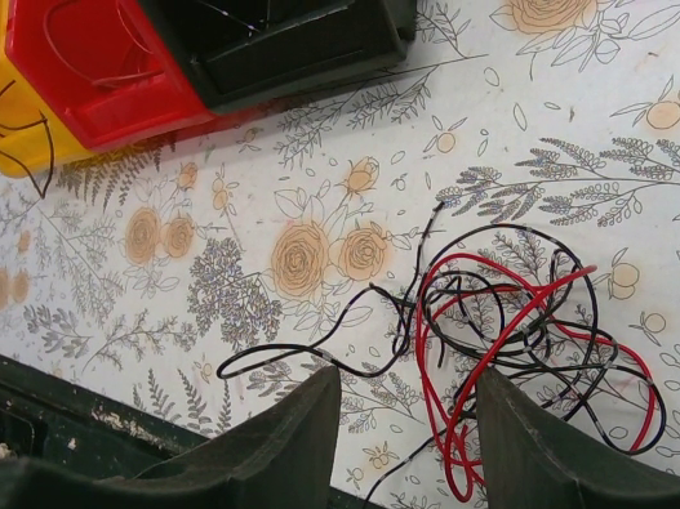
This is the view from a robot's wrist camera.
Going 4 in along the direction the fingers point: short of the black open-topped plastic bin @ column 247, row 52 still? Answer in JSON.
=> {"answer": true}
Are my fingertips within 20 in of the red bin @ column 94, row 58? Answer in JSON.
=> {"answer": true}
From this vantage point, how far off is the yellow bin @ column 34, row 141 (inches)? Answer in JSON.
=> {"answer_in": 14}
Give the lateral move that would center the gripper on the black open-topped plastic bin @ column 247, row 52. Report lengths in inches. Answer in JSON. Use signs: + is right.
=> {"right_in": -3}
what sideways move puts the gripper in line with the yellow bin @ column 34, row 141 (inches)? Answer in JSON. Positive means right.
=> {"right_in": -10}
